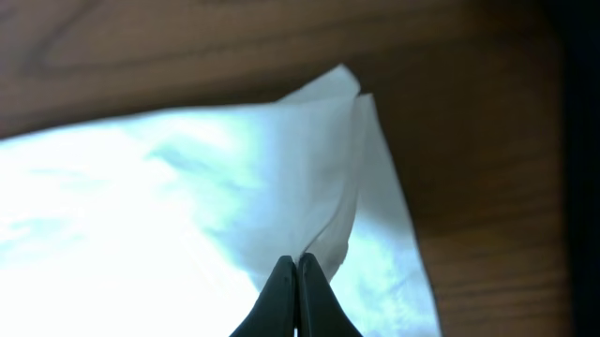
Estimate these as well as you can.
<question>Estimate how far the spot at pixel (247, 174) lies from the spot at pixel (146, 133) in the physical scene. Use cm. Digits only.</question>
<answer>6.7</answer>
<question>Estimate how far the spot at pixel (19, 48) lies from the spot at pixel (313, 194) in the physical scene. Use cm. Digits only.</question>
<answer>22.3</answer>
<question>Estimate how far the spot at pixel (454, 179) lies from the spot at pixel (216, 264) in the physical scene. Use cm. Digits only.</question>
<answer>12.4</answer>
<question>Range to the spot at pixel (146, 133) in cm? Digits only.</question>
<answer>17.3</answer>
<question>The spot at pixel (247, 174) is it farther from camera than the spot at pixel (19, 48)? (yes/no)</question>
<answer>No</answer>
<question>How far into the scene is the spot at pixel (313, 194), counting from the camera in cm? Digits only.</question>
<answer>14.5</answer>
